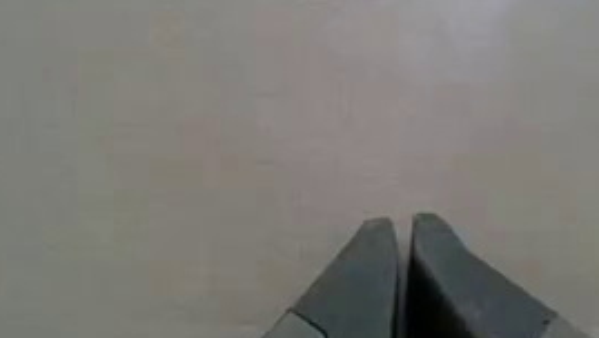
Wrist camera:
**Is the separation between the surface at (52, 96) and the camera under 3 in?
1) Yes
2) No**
2) No

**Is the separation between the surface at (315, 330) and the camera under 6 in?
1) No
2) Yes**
2) Yes

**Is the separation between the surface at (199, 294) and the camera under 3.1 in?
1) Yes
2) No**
2) No

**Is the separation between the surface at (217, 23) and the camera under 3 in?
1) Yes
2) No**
2) No

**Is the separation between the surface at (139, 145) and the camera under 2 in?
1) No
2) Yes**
1) No

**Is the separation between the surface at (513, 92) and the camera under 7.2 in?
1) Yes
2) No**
1) Yes

